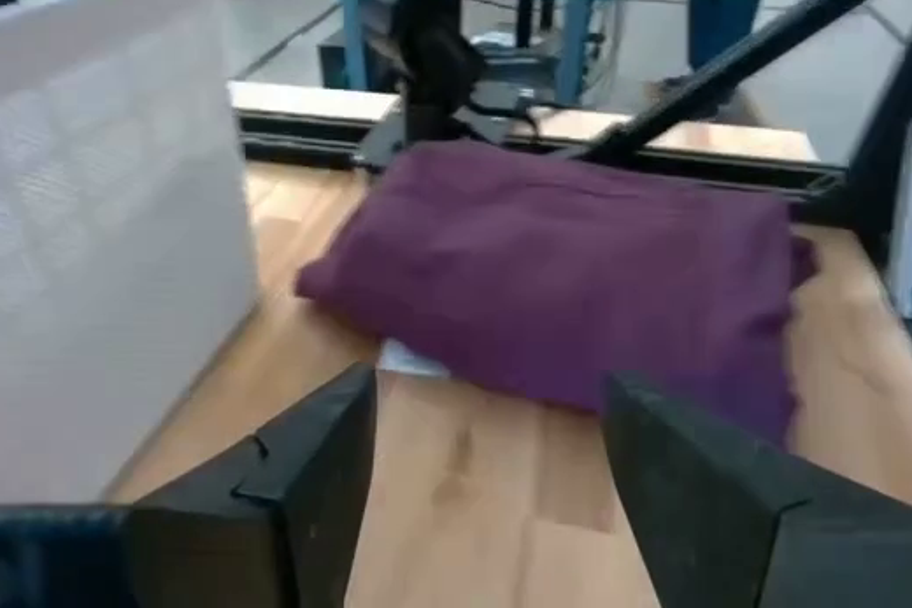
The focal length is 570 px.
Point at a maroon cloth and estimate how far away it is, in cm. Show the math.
Location: (556, 272)
Edge pixels: (334, 241), (787, 321)
Size in pixels = sqrt((787 - 334)^2 + (321 - 241)^2) = 460 px
Real size ≈ 27.8 cm
Depth = focal length * real size / size in pixels = 570 * 27.8 / 460 = 34.4 cm
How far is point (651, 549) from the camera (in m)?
0.09
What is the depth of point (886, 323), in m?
0.39
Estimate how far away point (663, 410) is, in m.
0.09
